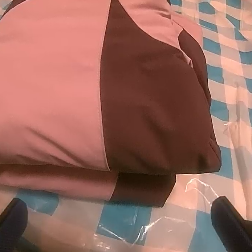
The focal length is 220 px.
Question: Is the point at (44, 63) in excess of 0.3 m from the lens? Return a boolean.
Answer: false

Question: How far is the point at (242, 170) from me, looking through this camera? A rough figure will do. Use a full sentence.
Answer: Looking through the camera, the point at (242, 170) is about 0.29 m away.

Question: Is the point at (205, 126) nearer the camera than the point at (70, 227), or is it the reverse? Use a full sentence.
Answer: Between the point at (205, 126) and the point at (70, 227), the one closer to the camera is the point at (205, 126).

Question: What's the camera's distance to the point at (112, 217)? A rough figure will do. Use a full sentence.
Answer: The range from the camera to the point at (112, 217) is 0.23 m.

Question: So how far away from us is the point at (11, 96) in this picture? A rough figure will do. Use a full sentence.
Answer: The point at (11, 96) sits 0.17 m from the camera.

Question: What's the range from the camera to the point at (169, 211)? A rough figure will do. Use a full sentence.
Answer: The estimated depth of the point at (169, 211) from the camera is 0.25 m.

Question: Measure how far the point at (11, 96) and the point at (70, 227) are from each other. A rough figure will do. Use a full sentence.
Answer: The point at (70, 227) lies at a distance from the point at (11, 96) of about 0.15 m.

